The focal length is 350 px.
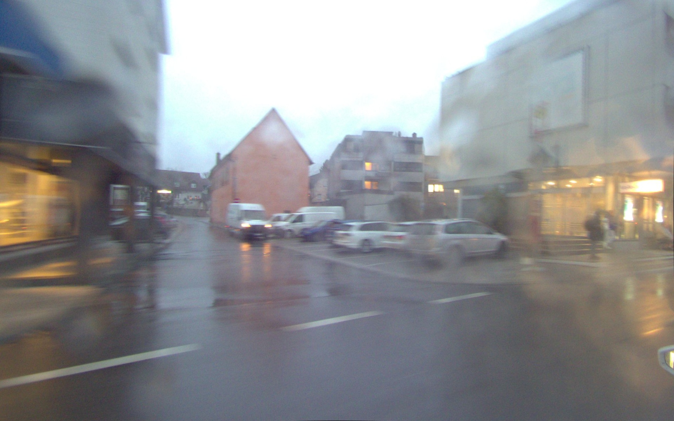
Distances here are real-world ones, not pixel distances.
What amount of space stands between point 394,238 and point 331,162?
46.4m

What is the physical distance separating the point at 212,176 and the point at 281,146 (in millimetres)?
15133

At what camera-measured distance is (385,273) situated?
33.8ft

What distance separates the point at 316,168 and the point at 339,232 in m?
28.7

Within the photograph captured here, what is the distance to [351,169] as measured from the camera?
51880 millimetres

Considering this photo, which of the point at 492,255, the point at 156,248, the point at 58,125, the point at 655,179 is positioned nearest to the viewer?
the point at 58,125

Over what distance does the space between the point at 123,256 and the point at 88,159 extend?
4645mm

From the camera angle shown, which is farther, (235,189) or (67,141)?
(235,189)

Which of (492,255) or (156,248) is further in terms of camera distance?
(156,248)

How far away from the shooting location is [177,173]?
49878mm

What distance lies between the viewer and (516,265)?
10272 mm

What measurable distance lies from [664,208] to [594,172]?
6134 mm

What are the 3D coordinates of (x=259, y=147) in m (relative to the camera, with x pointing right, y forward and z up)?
(-8.27, 35.84, 6.48)

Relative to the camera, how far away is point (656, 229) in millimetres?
17396

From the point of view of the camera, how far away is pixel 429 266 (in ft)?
35.4

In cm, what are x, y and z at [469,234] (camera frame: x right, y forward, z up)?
(457, 1215, -74)

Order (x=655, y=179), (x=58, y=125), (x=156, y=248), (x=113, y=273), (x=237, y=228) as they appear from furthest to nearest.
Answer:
1. (x=237, y=228)
2. (x=655, y=179)
3. (x=156, y=248)
4. (x=113, y=273)
5. (x=58, y=125)

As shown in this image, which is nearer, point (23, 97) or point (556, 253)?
point (23, 97)

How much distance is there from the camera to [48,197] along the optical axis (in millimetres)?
9895

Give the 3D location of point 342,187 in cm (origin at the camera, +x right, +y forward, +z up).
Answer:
(37, 5187, 369)

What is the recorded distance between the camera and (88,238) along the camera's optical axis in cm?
774

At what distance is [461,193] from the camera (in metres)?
24.2

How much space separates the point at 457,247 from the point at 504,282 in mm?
3370
